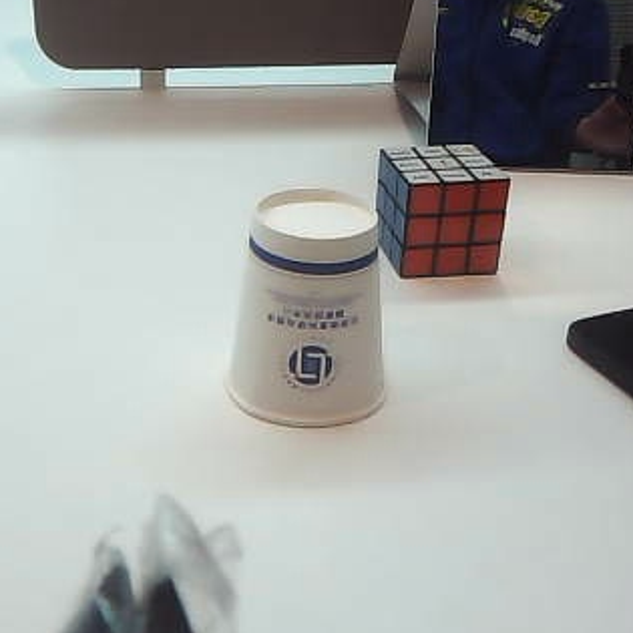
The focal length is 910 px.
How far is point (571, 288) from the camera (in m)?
0.499
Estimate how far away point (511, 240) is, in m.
0.551
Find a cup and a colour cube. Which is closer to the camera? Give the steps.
Cup: at (308, 340), depth ≈ 36.8 cm
Colour cube: at (441, 195), depth ≈ 48.5 cm
Comparison: 36.8 < 48.5
Answer: cup
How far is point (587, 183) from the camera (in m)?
0.634
